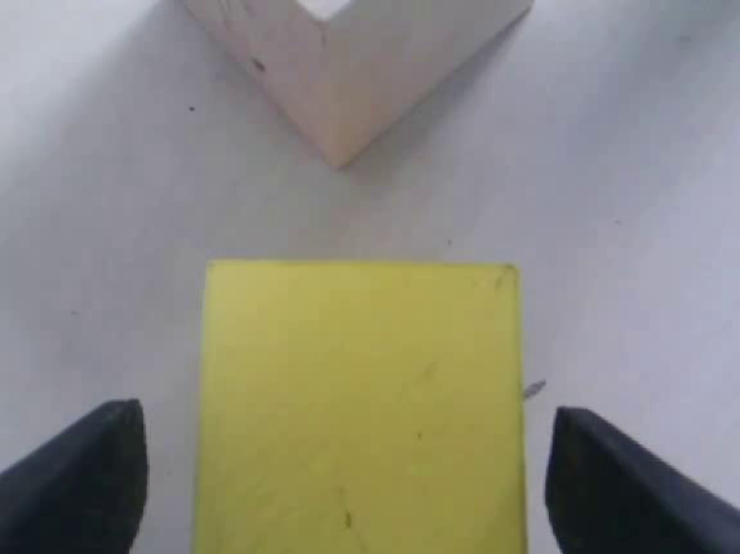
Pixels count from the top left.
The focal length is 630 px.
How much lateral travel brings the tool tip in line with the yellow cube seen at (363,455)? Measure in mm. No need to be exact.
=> 1 millimeter right
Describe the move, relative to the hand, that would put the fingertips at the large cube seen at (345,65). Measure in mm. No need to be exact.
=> 2 millimeters left, 67 millimeters up, 38 millimeters forward
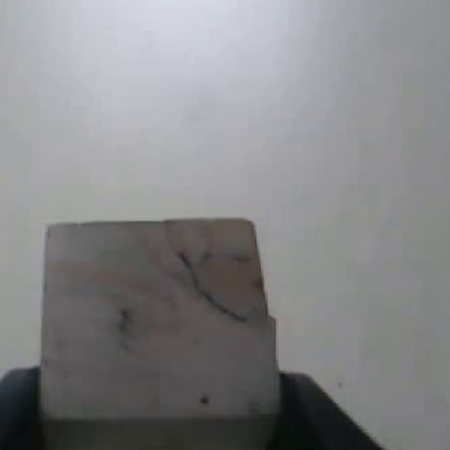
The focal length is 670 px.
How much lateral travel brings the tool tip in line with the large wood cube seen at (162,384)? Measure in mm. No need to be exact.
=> 1 millimeter left
